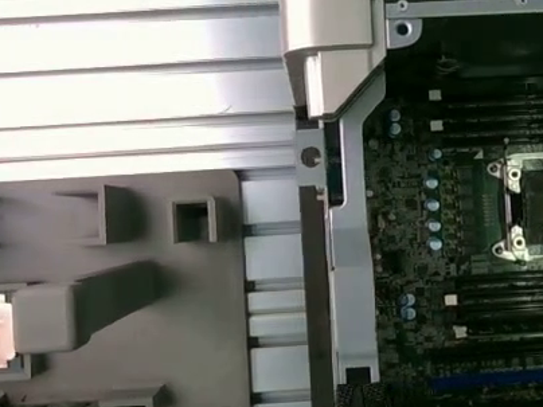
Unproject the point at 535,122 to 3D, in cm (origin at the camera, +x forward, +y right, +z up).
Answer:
(34.8, 18.2, 5.6)

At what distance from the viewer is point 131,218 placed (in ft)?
1.27

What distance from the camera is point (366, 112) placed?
0.743 feet

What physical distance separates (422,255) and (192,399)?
0.19m

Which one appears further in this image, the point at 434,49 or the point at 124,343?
the point at 124,343

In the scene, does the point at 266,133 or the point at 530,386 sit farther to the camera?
the point at 266,133

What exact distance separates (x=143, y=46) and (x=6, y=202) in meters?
0.15

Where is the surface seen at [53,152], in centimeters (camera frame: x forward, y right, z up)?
(39.9, -15.5, 3.7)

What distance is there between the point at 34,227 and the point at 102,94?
10.5 centimetres

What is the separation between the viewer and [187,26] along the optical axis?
1.283 ft

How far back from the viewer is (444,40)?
262 millimetres

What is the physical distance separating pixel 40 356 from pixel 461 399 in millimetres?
287

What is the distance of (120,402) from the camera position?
36.3cm

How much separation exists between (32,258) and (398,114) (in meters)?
0.27

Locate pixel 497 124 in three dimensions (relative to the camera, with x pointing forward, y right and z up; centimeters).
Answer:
(35.0, 15.5, 5.4)

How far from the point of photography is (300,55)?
0.22 meters

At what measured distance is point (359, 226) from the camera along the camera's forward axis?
0.733 feet

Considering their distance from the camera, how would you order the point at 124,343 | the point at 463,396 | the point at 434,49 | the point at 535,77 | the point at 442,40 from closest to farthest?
the point at 442,40, the point at 434,49, the point at 463,396, the point at 535,77, the point at 124,343

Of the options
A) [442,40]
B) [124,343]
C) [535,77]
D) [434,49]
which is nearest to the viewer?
[442,40]

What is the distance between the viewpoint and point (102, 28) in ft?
1.30

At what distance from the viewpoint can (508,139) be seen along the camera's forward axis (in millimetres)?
350

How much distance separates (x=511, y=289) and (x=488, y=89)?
0.14 metres
